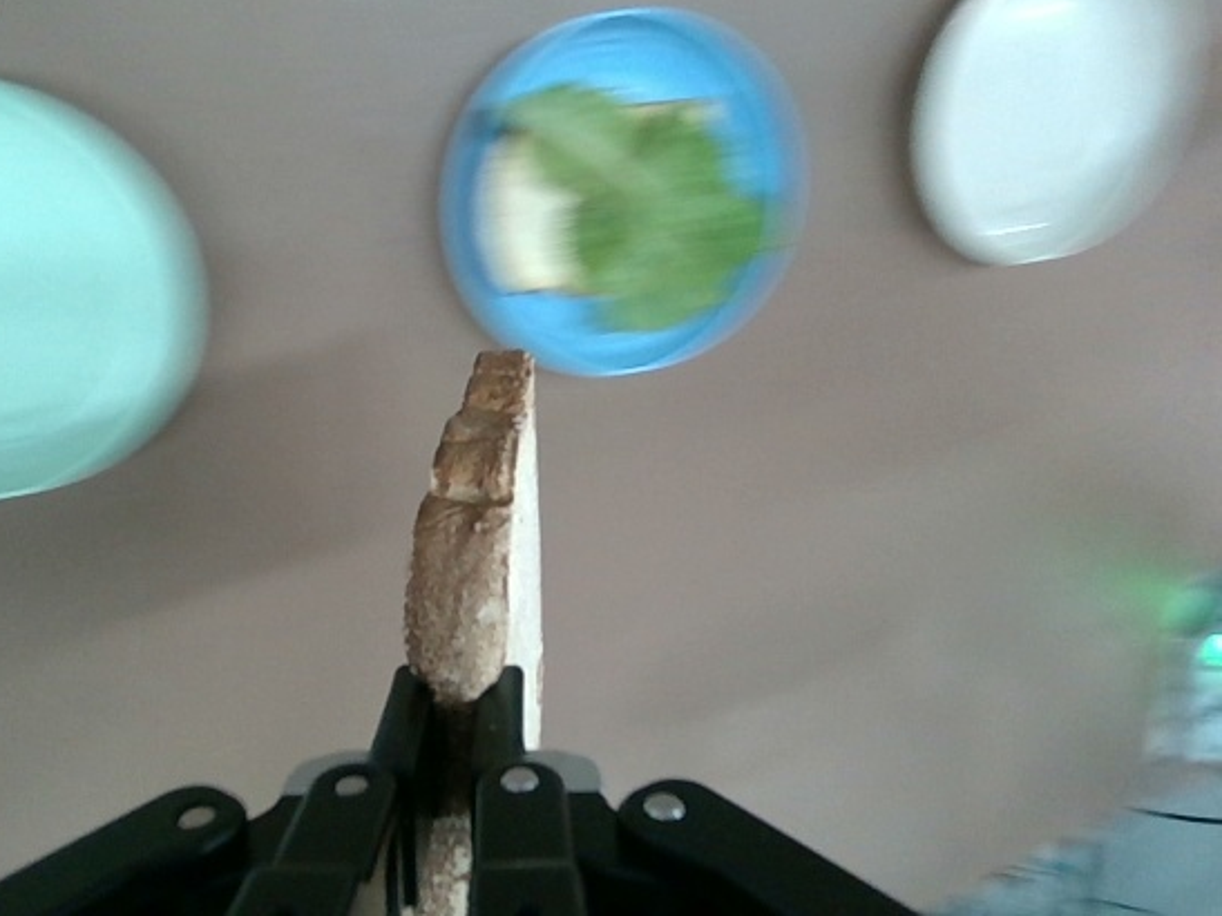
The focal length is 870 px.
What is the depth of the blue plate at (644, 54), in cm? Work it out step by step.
True size ~ 19.7 cm
Edges: (622, 10), (622, 374)
Apparent size = 374 - 10 = 364 px
Depth = focal length * true size / apparent size = 870 * 19.7 / 364 = 47.1 cm
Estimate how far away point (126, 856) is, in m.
0.101
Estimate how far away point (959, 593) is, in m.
0.692
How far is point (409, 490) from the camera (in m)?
0.519
